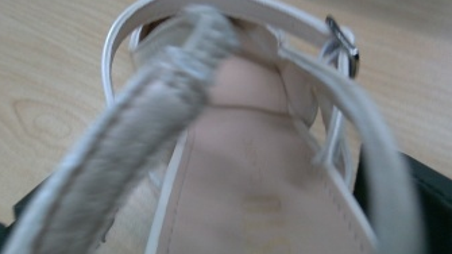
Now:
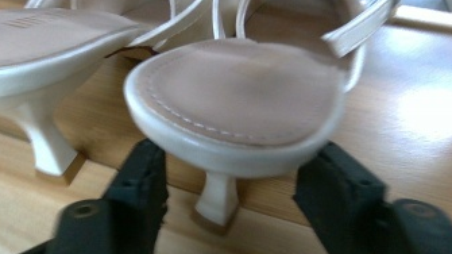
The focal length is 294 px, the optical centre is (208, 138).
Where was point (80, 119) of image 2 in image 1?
out of view
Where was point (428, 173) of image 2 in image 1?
out of view
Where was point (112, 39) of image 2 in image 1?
out of view
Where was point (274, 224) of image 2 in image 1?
out of view
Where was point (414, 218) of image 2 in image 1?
on the gripper
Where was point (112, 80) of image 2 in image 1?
out of view
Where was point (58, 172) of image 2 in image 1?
out of view
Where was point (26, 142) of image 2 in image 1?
out of view
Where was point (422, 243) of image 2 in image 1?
on the gripper
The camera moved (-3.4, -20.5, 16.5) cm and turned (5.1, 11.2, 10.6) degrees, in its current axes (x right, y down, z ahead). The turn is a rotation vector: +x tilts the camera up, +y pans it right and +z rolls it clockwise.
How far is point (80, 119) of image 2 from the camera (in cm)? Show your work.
Same point in image 1: out of view, so can't triangulate
Depth ~ 15.8 cm
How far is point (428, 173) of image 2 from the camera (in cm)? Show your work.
Same point in image 1: out of view, so can't triangulate
Depth ~ 13.9 cm
